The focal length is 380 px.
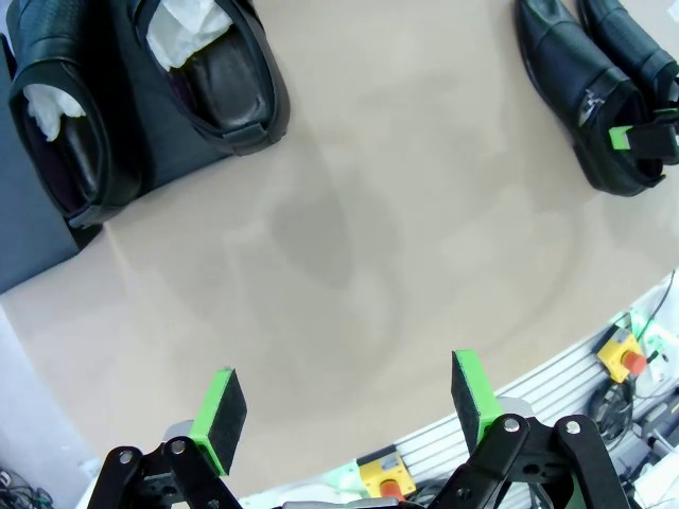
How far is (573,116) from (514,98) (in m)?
0.071

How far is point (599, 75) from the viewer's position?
0.997 ft

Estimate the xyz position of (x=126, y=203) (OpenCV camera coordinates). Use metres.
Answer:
(-0.167, -0.045, 0.263)

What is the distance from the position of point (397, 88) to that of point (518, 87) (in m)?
0.144

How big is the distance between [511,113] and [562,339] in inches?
11.59

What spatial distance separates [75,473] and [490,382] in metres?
1.845

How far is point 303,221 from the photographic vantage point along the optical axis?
0.386 m

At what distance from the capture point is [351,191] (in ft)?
1.262

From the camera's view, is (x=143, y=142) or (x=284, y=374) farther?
(x=284, y=374)

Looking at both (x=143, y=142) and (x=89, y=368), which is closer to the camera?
(x=143, y=142)

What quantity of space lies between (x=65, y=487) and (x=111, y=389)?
1.697 meters

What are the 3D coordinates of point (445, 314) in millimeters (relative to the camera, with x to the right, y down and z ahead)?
(115, 60, 421)

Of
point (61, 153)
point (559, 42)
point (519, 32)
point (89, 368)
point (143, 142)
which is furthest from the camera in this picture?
point (89, 368)

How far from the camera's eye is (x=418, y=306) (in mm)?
416

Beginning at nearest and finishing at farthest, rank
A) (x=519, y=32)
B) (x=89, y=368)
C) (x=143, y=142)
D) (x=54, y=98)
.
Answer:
(x=54, y=98) → (x=143, y=142) → (x=519, y=32) → (x=89, y=368)

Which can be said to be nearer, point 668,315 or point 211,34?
point 211,34

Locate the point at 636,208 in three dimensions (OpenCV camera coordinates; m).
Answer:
(0.403, -0.072, 0.418)

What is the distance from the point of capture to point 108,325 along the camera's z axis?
390mm

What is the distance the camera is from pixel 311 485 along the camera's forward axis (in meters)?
0.599

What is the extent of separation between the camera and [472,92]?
372 millimetres

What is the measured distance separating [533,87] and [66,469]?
210.6 cm

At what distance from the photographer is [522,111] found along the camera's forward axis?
1.249ft

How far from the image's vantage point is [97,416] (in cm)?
41.2
